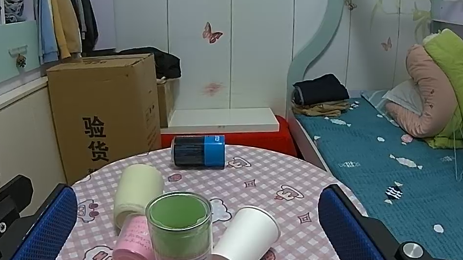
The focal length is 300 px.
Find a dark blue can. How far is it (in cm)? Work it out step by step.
Location: (198, 151)
Edges: (171, 152), (225, 152)
Size in pixels = 225 - 171 = 54 px
True size ≈ 11.1 cm
Distance = focal length · true size / size in pixels = 300 · 11.1 / 54 = 61.7 cm
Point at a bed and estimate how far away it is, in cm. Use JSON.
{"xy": [440, 191], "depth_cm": 82.1}
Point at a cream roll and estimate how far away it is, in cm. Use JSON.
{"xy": [137, 193], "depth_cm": 43.9}
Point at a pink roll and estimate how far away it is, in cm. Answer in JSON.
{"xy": [133, 244], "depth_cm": 34.5}
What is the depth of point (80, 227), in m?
0.448
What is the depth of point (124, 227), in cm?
38.4
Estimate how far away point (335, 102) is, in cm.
163.3
